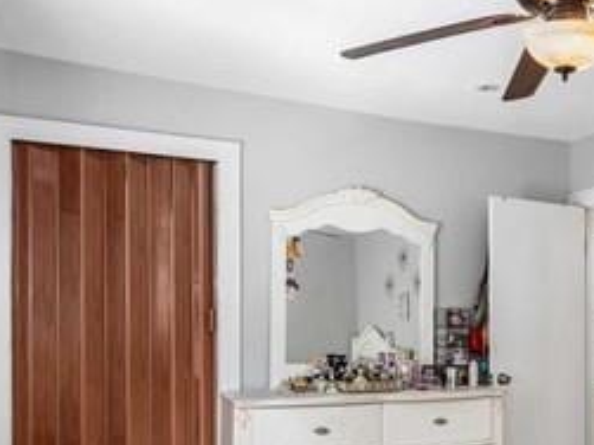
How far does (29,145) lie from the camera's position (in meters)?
3.59

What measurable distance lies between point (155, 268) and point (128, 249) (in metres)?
0.15

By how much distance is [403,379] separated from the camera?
3662mm

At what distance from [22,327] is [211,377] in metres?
0.86

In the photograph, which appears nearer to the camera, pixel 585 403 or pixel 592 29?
pixel 592 29

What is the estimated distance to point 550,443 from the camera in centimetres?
371

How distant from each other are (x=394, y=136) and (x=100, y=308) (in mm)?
1799

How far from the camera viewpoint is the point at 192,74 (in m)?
3.63

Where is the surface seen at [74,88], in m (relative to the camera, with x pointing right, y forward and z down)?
(-0.97, 3.61, -0.58)

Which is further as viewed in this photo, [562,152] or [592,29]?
[562,152]

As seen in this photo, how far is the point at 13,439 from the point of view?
335 centimetres

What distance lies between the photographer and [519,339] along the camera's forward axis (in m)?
3.75

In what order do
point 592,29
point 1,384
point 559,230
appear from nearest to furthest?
1. point 592,29
2. point 1,384
3. point 559,230

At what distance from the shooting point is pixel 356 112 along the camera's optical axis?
396 centimetres

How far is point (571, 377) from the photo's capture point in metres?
3.83

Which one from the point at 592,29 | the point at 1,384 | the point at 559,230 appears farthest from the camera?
the point at 559,230

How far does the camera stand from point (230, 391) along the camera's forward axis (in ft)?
11.5

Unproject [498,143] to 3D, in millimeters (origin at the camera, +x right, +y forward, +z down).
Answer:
(1264, 4209, -495)

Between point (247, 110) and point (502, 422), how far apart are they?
84.3 inches

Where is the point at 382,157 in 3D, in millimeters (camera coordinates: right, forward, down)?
(507, 3977, -360)

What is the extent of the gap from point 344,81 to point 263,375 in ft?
5.06

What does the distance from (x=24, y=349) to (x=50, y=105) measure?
1.12 metres

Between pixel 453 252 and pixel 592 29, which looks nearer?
pixel 592 29
